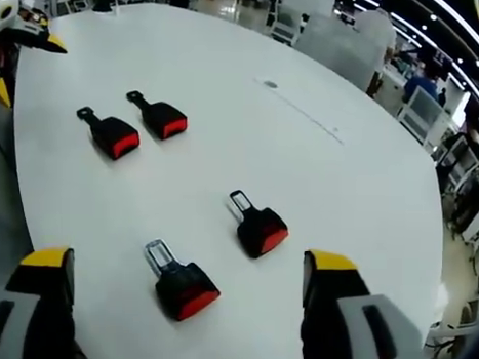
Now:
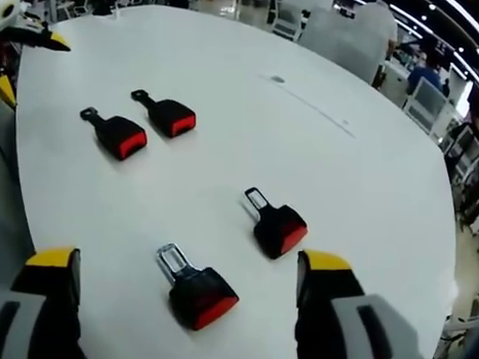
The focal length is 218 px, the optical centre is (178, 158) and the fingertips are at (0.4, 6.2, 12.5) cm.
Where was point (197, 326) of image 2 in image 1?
[180, 317]
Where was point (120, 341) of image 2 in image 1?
[109, 330]
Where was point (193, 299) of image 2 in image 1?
[177, 292]
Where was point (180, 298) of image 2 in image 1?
[165, 291]
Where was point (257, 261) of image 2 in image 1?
[239, 259]
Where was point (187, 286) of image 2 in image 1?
[172, 280]
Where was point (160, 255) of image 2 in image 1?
[148, 251]
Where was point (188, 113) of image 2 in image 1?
[180, 116]
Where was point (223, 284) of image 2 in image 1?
[205, 279]
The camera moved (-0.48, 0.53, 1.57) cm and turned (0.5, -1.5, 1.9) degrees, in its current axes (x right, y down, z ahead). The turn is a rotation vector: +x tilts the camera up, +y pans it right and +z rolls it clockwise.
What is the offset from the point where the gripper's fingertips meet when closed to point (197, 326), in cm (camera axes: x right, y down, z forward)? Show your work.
In image 1: (180, 317)
Lens distortion: too large to triangulate
Estimated depth ≈ 14.2 cm
Right of the camera ≈ 1.6 cm
Down from the camera ≈ 14.2 cm
From the fingertips = (right, down, depth) - fingertips = (1.6, 14.2, 14.2) - (0.4, 6.2, 12.5) = (1.2, 8.0, 1.7) cm
Between the fingers? no
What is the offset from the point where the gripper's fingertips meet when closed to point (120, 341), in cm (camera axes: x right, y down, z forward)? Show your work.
In image 1: (109, 330)
Lens distortion: too large to triangulate
Estimated depth ≈ 13.7 cm
Right of the camera ≈ -5.1 cm
Down from the camera ≈ 16.3 cm
From the fingertips = (right, down, depth) - fingertips = (-5.1, 16.3, 13.7) - (0.4, 6.2, 12.5) = (-5.5, 10.1, 1.2) cm
Between the fingers? no
